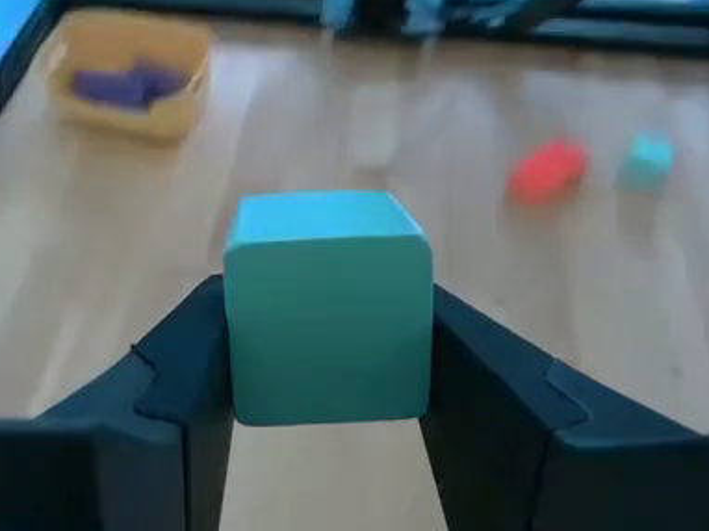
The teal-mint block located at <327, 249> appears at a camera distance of 9 centimeters.
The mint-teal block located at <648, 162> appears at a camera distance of 51 centimeters.
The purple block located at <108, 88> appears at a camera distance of 58 centimeters.
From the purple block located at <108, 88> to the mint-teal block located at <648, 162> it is 49 centimeters.
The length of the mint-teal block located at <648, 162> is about 5 centimeters.
